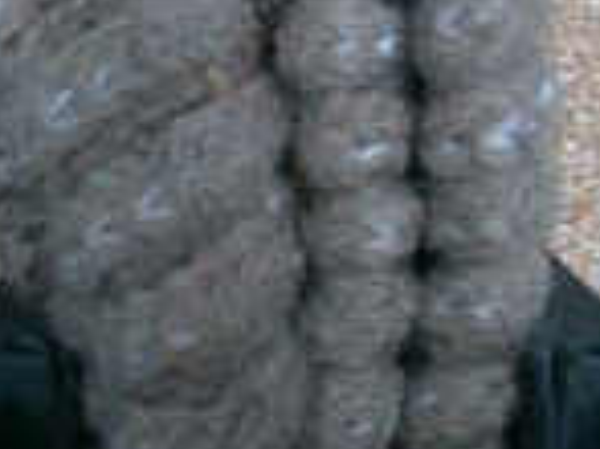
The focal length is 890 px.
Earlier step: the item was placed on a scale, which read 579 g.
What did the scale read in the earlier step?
579 g

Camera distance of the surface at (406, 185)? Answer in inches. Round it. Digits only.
3

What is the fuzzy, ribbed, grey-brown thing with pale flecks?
It looks like a piece of knitted woollen fabric.

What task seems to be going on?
Handling a soft fabric item

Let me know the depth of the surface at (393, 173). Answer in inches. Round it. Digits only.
3

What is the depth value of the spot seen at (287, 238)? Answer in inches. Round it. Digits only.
3

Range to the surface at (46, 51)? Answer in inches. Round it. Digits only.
3

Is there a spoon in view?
No, there is no spoon in view.

